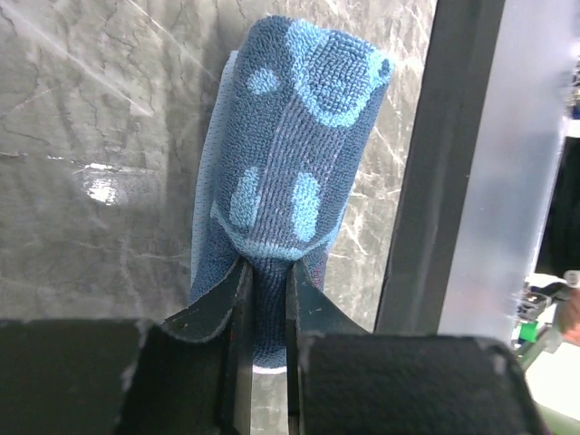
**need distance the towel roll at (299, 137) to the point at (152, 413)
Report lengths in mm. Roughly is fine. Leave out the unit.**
89

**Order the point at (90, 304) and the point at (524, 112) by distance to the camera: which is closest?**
point at (90, 304)

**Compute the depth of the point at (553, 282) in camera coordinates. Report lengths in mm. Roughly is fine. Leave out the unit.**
855

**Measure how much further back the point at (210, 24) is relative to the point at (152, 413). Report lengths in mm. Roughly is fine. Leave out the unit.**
98

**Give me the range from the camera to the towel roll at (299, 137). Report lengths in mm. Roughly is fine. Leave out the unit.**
113

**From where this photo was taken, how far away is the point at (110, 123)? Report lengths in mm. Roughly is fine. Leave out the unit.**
123

